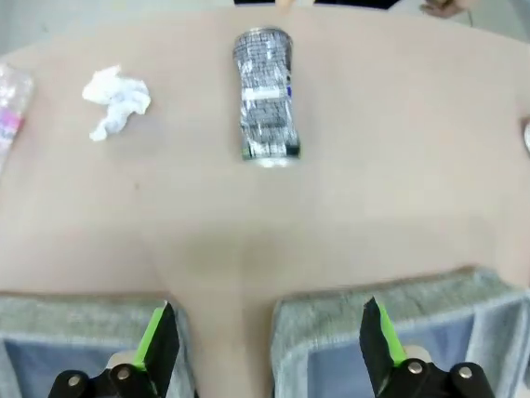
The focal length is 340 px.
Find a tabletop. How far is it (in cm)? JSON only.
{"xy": [366, 209], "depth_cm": 31.4}
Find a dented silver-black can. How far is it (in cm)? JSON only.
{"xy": [266, 98], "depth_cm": 25.5}
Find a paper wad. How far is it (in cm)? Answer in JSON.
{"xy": [114, 101], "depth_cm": 26.2}
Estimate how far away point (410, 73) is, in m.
0.297
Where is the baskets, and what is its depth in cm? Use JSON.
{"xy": [418, 302], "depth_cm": 27.3}
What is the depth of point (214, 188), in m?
0.308
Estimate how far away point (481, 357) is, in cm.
32.6
